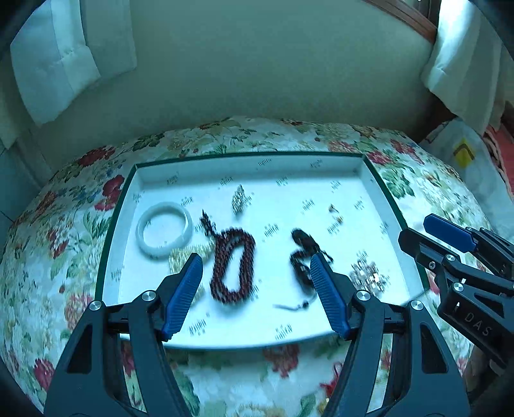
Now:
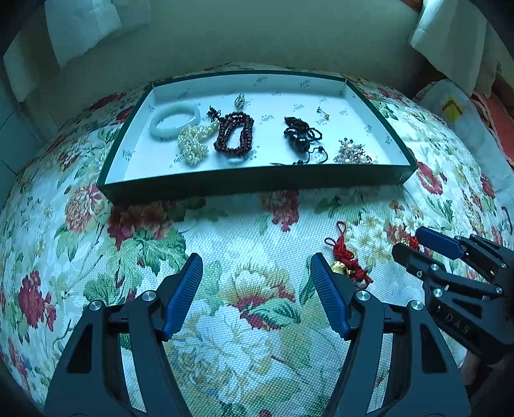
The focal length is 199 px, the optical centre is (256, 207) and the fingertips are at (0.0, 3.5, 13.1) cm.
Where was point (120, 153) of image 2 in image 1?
[109, 275]
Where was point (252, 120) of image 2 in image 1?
[252, 242]
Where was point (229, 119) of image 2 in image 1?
[225, 238]
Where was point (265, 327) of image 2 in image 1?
out of view
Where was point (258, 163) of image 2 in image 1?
[260, 307]
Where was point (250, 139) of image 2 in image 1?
[251, 277]
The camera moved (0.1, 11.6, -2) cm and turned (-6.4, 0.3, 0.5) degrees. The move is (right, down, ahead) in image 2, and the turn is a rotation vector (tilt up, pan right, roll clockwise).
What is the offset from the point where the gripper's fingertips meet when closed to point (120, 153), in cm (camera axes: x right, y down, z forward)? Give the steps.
In image 1: (109, 275)
Lens distortion: too large to triangulate
Estimated depth: about 17.5 cm
Right of the camera: about -15.1 cm
Down from the camera: about -5.9 cm
Offset = (right, down, depth) - fingertips = (-15.1, -5.9, 17.5) - (0.0, 3.5, 13.1) = (-15.1, -9.4, 4.4) cm
Between the fingers? no
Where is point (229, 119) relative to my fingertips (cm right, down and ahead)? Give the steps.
In image 1: (225, 238)
Lens distortion: too large to triangulate
Estimated depth: about 21.9 cm
Right of the camera: about -3.3 cm
Down from the camera: about -10.5 cm
Offset = (right, down, depth) - fingertips = (-3.3, -10.5, 21.9) - (0.0, 3.5, 13.1) = (-3.3, -14.0, 8.8) cm
Between the fingers? no
